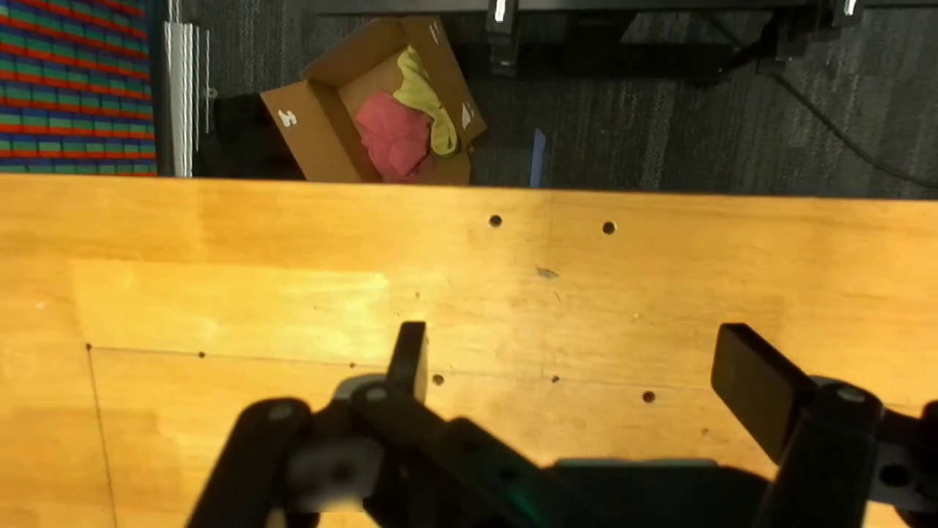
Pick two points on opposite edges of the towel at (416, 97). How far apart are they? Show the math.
Physical span: about 25.5 cm
Opposite edges: (397, 59), (446, 154)
Span in pixels = sqrt((446 - 397)^2 + (154 - 59)^2) = 107 px
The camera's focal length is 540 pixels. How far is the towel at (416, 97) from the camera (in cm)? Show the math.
Distance = focal length * physical span / span in pixels = 540 * 25.5 / 107 = 128.7 cm
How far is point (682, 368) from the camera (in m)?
0.400
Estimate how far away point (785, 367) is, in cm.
12.9
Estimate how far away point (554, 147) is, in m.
1.308
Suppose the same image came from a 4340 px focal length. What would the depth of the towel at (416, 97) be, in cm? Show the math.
Distance = focal length * physical span / span in pixels = 4340 * 25.5 / 107 = 1034.3 cm
